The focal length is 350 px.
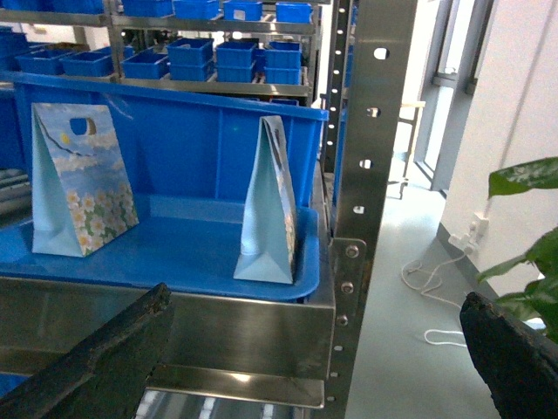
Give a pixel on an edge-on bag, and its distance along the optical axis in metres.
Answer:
[270, 209], 0.314 metres

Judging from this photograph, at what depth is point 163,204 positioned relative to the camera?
50.2 centimetres

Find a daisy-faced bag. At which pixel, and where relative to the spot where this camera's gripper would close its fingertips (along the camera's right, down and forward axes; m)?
(80, 184), offset (-0.222, -0.057, 0.253)

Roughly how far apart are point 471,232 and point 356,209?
156.1 centimetres

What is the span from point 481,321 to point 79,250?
0.367m

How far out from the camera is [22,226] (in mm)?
354

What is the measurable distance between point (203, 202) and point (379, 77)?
0.971 ft

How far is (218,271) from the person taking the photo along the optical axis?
0.353 meters

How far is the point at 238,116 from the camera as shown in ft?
1.554

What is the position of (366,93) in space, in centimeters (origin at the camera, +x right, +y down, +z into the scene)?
(7.3, -11.4, 32.0)

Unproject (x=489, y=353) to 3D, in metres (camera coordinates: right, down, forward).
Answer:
(0.050, 0.034, 0.086)

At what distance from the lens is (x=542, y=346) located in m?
0.075

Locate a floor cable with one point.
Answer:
(436, 279)

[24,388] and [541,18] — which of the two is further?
[541,18]

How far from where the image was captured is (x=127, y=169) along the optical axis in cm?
50.7

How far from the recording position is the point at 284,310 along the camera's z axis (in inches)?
10.69

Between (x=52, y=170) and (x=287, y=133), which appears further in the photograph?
(x=287, y=133)

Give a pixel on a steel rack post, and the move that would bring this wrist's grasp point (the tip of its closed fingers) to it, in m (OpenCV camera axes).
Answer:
(365,175), offset (0.071, -0.066, 0.254)

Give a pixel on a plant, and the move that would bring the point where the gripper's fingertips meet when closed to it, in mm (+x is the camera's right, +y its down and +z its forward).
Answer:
[532, 252], offset (642, 71, 820)

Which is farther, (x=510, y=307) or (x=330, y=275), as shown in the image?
(x=510, y=307)

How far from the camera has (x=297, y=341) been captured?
0.280m

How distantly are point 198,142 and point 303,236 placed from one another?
0.205 meters
